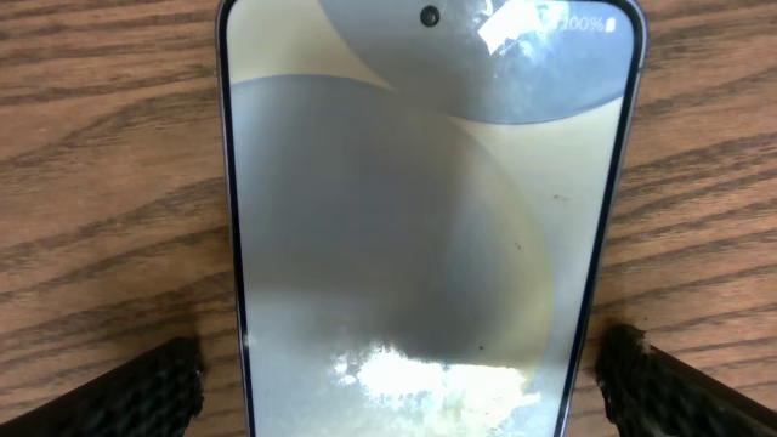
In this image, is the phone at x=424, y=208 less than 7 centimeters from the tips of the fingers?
yes
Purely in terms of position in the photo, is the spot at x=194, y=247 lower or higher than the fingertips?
higher
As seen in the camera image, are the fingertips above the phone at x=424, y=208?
no
